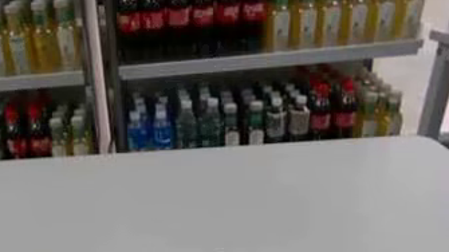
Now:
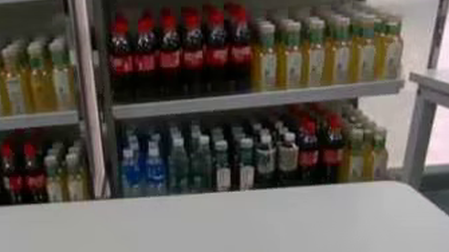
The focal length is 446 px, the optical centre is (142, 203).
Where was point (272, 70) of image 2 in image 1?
[285, 29]
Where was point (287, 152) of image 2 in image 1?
[298, 115]
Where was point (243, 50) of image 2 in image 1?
[255, 7]
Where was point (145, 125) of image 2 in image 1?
[152, 87]
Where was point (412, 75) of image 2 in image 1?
[432, 33]
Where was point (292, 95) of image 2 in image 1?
[305, 56]
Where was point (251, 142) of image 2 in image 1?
[261, 105]
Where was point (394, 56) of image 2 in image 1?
[414, 14]
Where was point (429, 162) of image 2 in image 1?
[444, 129]
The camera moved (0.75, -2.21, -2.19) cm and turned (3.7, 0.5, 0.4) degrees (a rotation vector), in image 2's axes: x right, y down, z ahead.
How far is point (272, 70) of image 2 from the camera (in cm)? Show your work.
Same point in image 1: (285, 29)
Lens distortion: small
Corrected for the turn = (285, 29) rotated by (-3.7, -0.5, -0.4) degrees = (276, 61)
Shift in y = 61 - 70 = -9 px, too small to triangulate
Depth by eye ≈ 131.5 cm
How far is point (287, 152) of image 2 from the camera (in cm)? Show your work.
Same point in image 1: (298, 115)
Lens distortion: small
Corrected for the turn = (298, 115) rotated by (-3.7, -0.5, -0.4) degrees = (292, 144)
Shift in y = 144 - 152 = -8 px, too small to triangulate
Depth by eye ≈ 138.2 cm
